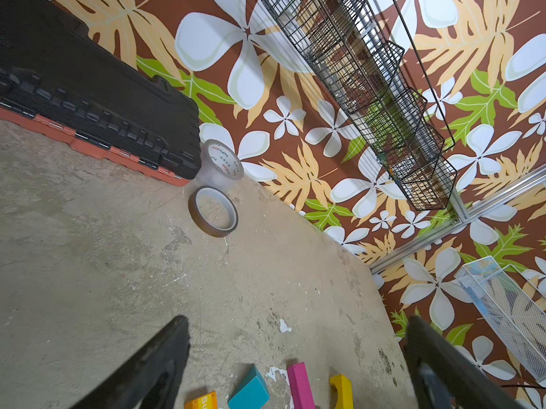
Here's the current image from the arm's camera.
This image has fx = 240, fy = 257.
* **fingertips to the yellow block at (341, 383) along approach axis:** 6.4 inches
* **sideways alignment to the yellow block at (341, 383):** 3.1 inches to the right
* **the yellow block at (341, 383) vertical misalignment, end effector frame:** 14.0 inches down
